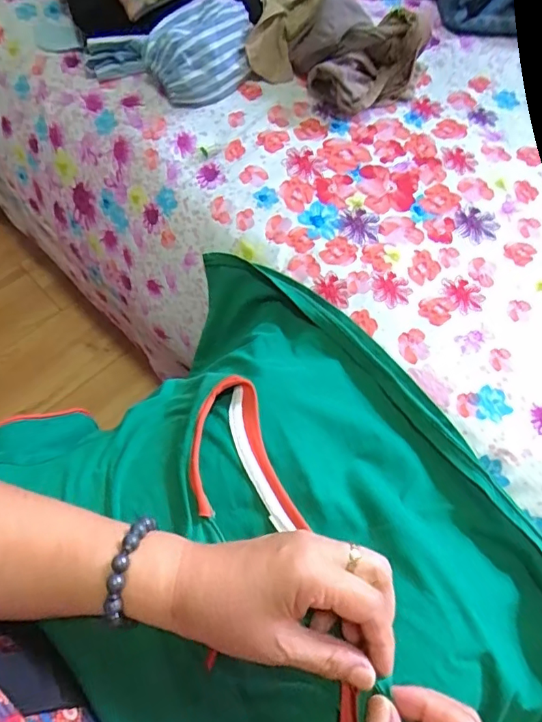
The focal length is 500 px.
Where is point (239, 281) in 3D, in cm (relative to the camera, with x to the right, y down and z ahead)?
(-3.0, -7.7, 48.4)

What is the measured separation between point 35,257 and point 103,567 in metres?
0.937

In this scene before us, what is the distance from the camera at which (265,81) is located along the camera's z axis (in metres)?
0.554

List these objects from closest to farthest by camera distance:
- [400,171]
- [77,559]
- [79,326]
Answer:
[77,559], [400,171], [79,326]

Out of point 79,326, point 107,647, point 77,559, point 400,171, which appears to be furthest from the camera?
point 79,326

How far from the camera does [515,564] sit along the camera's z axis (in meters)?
0.366

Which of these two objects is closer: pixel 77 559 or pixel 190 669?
pixel 77 559

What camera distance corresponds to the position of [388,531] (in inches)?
14.18

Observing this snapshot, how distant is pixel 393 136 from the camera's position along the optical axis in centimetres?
52.8

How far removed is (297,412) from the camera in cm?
39.8

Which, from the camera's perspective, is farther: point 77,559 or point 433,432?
point 433,432

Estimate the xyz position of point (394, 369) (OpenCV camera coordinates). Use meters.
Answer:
(0.105, 0.007, 0.425)

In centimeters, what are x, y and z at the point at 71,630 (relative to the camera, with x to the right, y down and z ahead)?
(-12.4, 16.7, 30.7)

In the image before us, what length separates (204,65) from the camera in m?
0.512

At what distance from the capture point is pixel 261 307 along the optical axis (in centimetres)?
46.7

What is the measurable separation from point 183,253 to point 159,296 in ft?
0.223

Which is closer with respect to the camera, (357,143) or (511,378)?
(511,378)

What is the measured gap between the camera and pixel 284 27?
20.91 inches

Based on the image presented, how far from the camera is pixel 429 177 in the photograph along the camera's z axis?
1.622ft

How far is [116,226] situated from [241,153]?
16.7 centimetres

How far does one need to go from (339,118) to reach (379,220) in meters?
0.138

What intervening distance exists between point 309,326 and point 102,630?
0.922 feet

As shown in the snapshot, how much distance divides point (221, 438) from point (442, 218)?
299 millimetres
